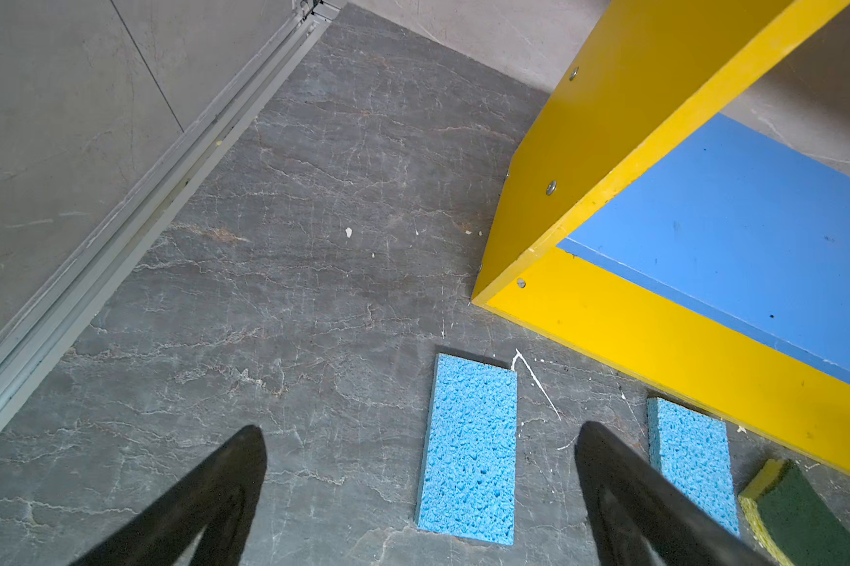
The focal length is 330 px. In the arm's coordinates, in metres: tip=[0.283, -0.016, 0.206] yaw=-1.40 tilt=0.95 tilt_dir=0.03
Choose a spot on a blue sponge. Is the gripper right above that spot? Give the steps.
Blue sponge: at (467, 482)
Where the gripper would land: (370, 442)
Gap right in the picture: about 0.076 m
Gap up in the picture: about -0.027 m
Picture right, in the arm's axes = (cos(yaw), sin(yaw)) = (cos(-1.40), sin(-1.40)) = (0.170, -0.985)
Picture up, in the arm's axes = (-sin(yaw), cos(yaw)) = (0.985, 0.170)
Move = gap right * picture right + gap up * picture up = 0.076 * (0.170, -0.985) + (-0.027) * (0.985, 0.170) = (-0.014, -0.079) m
Goal = tip + move = (0.283, -0.016) + (-0.014, -0.079) = (0.269, -0.095) m
Length of the move = sqrt((-0.014)^2 + (-0.079)^2) = 0.080 m
Lined up (within 0.02 m)? 0.080 >= 0.02, so no
